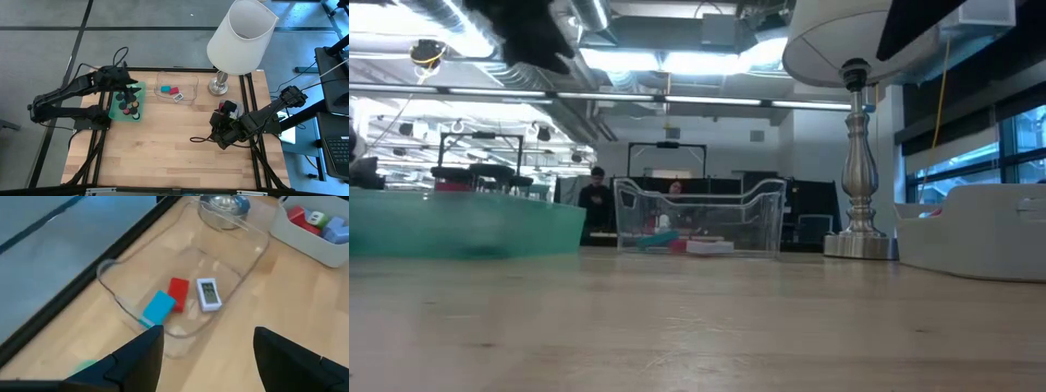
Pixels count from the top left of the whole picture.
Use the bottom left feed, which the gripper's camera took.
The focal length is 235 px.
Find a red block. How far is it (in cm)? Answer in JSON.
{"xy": [178, 293], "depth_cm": 41.9}
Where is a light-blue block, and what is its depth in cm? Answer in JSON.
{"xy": [159, 307], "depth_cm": 39.0}
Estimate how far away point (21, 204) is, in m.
1.833
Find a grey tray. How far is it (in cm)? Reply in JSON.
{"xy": [300, 239], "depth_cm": 52.0}
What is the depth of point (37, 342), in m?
0.365
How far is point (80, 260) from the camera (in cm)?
156.7
